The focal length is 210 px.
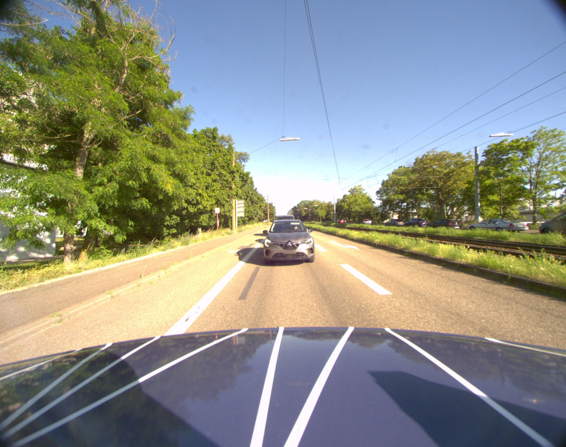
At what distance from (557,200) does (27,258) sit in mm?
50634

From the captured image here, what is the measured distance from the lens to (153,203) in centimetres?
1158

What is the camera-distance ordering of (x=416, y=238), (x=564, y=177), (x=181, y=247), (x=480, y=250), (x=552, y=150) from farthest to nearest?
1. (x=552, y=150)
2. (x=564, y=177)
3. (x=416, y=238)
4. (x=181, y=247)
5. (x=480, y=250)

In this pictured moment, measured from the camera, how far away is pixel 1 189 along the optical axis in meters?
6.69

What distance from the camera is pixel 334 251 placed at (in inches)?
415

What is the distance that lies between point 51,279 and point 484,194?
1713 inches

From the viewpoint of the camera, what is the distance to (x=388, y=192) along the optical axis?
152 ft

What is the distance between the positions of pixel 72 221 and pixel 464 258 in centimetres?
1394

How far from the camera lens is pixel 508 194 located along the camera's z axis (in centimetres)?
3049

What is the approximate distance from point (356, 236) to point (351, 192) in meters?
60.7

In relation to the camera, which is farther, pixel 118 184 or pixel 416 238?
pixel 416 238

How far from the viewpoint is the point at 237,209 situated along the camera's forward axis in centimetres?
3176

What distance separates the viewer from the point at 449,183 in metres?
35.0

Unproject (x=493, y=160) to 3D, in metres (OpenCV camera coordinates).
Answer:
(25.96, -7.74, 25.64)

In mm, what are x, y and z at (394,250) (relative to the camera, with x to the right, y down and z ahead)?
(5014, 1238, 9290)

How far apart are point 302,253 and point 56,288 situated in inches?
267

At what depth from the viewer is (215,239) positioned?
1938 centimetres

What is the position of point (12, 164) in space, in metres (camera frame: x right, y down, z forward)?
(-12.46, -2.72, 9.44)

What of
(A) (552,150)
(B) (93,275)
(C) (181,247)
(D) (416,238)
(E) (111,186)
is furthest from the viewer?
(A) (552,150)

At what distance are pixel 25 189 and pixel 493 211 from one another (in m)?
51.1

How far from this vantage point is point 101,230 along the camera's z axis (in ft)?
26.0

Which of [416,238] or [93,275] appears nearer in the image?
[93,275]

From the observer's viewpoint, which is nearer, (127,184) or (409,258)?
(127,184)
